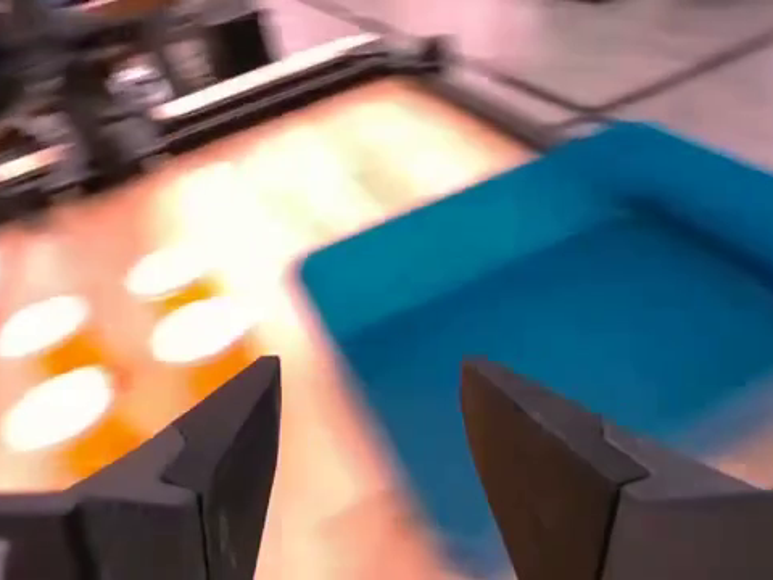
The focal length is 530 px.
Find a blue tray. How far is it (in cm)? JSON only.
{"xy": [632, 271], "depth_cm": 32.9}
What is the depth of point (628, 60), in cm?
207.5
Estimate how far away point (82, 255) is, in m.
0.504
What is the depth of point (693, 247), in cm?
33.0
